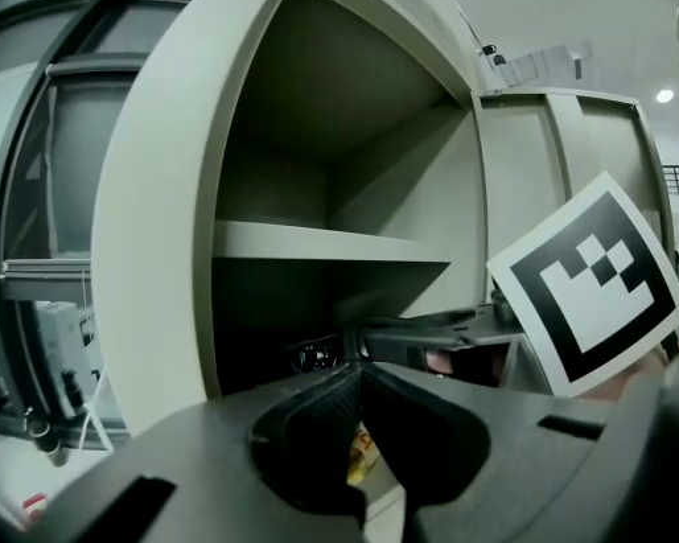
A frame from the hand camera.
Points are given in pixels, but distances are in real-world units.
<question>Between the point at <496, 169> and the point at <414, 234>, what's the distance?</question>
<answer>It comes to 14.4cm.</answer>
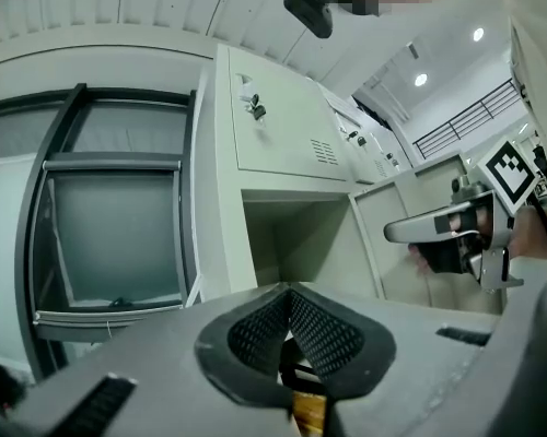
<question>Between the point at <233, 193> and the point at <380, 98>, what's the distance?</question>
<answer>It comes to 574.2cm.</answer>
